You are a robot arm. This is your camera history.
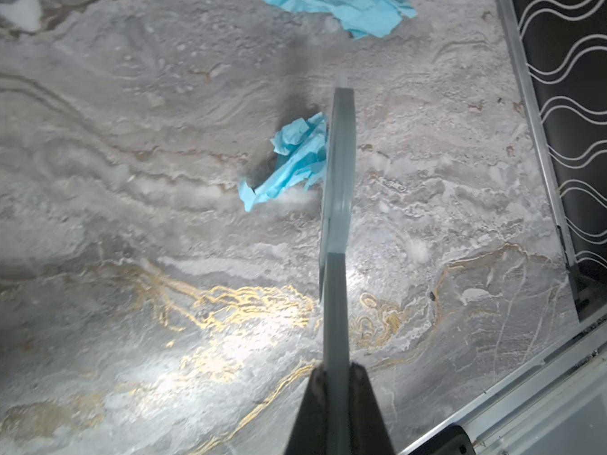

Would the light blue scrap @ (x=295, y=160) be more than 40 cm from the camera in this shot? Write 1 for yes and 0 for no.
0

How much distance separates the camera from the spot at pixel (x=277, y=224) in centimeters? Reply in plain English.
The camera sees the spot at pixel (x=277, y=224) at a depth of 22.4 cm.

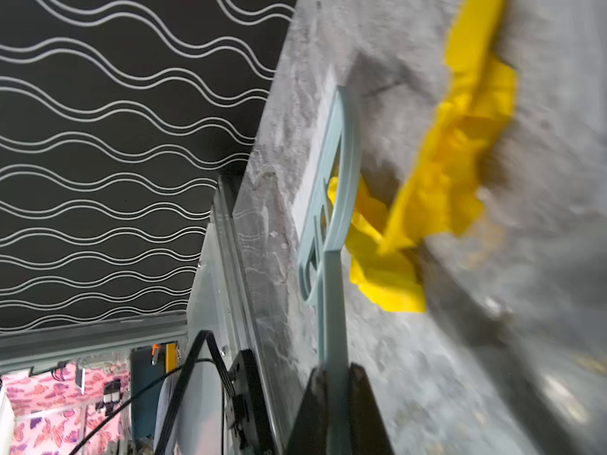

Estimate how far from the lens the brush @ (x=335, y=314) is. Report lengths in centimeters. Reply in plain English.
From where the picture was taken, the brush @ (x=335, y=314) is about 9.8 cm away.

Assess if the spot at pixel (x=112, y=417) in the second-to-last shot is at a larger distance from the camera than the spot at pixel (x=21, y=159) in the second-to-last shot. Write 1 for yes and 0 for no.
1

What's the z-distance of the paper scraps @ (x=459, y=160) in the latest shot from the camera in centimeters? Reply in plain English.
The z-distance from the camera to the paper scraps @ (x=459, y=160) in the latest shot is 9.1 cm.

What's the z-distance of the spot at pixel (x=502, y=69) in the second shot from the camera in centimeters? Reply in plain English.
The camera is separated from the spot at pixel (x=502, y=69) in the second shot by 8.7 cm.

